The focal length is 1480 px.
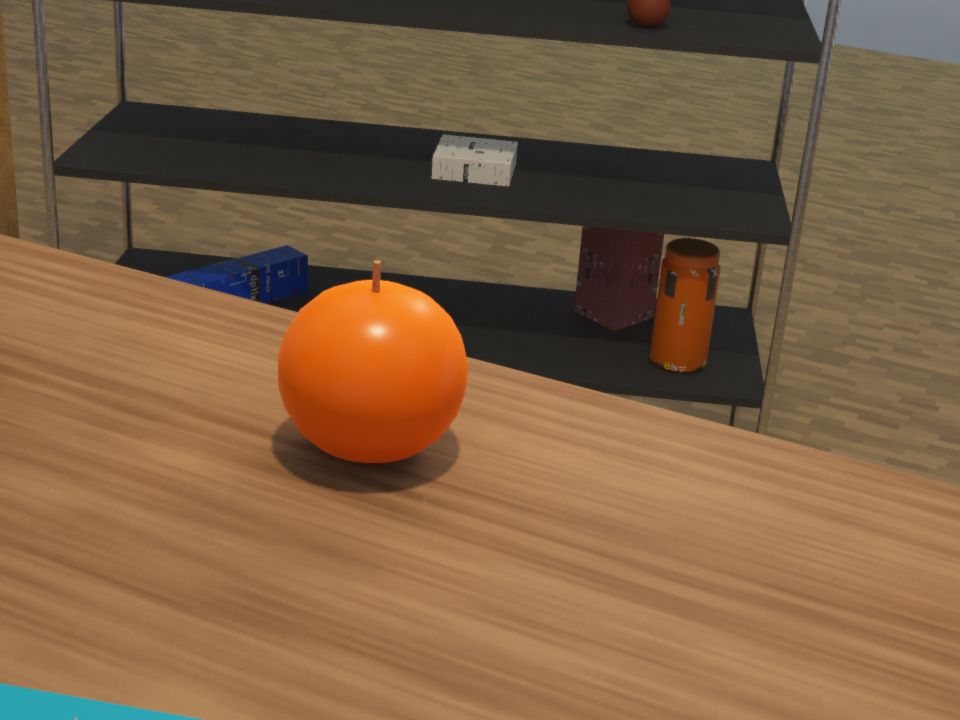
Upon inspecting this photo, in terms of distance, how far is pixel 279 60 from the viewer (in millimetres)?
4144

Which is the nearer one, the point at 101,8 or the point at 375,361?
the point at 375,361

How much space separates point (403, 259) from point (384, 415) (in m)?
2.463

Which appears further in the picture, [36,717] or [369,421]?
[369,421]

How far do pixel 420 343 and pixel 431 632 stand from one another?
9.6 cm

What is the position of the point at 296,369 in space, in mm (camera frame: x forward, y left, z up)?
(462, 57, -3)

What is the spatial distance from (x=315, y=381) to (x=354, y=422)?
1.7 cm

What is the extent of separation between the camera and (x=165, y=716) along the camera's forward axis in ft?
1.043

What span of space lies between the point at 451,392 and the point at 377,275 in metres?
0.044

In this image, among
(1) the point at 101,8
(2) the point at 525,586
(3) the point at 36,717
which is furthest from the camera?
(1) the point at 101,8

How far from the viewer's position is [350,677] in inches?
15.24

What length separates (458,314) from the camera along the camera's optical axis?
5.743ft

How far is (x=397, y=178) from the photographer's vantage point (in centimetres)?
159.8

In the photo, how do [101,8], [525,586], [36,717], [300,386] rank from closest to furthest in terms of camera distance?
[36,717] → [525,586] → [300,386] → [101,8]

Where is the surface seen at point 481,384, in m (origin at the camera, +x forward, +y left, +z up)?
(0.542, -0.001, -0.009)

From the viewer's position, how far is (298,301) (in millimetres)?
1754

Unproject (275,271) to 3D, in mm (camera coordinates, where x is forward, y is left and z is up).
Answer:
(1733, 240, 104)

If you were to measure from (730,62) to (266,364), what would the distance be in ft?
13.425

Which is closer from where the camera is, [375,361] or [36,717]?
[36,717]

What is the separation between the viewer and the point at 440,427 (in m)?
0.472

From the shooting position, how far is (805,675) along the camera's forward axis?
15.76 inches

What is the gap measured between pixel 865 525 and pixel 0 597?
26.3 cm

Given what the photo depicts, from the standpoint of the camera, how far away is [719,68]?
172.37 inches
